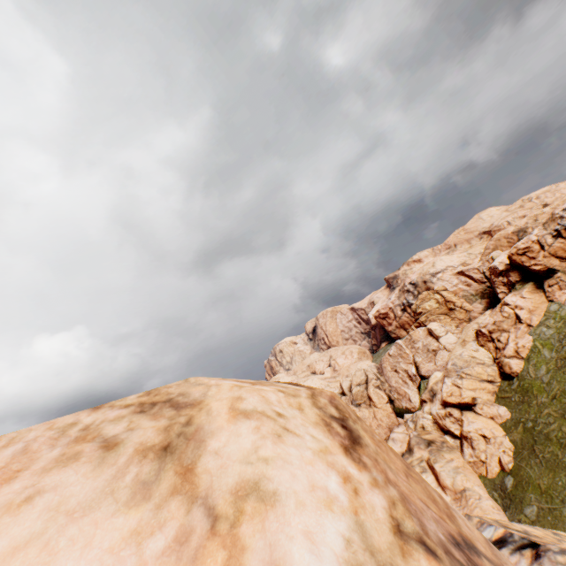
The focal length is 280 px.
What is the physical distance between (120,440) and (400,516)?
2.08 metres

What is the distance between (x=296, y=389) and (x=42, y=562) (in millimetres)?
2294

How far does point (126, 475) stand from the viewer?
1867mm

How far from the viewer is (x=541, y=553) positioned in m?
4.34

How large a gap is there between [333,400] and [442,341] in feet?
130

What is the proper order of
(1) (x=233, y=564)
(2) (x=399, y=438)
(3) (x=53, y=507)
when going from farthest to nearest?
(2) (x=399, y=438)
(3) (x=53, y=507)
(1) (x=233, y=564)

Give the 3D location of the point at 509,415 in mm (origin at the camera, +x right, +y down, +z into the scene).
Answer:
(20014, 11665, 24969)

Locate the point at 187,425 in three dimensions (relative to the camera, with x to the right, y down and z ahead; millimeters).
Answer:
(-762, 1145, 2270)

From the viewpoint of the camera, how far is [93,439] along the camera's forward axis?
2172 millimetres

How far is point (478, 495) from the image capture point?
71.3 feet

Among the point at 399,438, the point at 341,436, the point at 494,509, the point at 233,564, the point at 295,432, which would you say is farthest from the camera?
the point at 399,438

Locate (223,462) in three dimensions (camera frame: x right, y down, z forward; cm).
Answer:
(-41, 125, 196)

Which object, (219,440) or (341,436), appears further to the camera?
(341,436)

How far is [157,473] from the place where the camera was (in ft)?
6.17

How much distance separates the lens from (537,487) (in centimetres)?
1945

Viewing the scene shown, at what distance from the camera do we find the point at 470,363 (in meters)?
30.1

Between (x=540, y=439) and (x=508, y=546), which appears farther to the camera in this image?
(x=540, y=439)

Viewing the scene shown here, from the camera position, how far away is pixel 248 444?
6.92 ft

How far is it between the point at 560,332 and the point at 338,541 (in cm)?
3375

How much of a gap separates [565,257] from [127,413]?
38310 millimetres

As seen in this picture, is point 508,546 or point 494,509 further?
point 494,509

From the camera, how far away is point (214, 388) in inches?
109

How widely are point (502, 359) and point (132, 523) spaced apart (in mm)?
35182
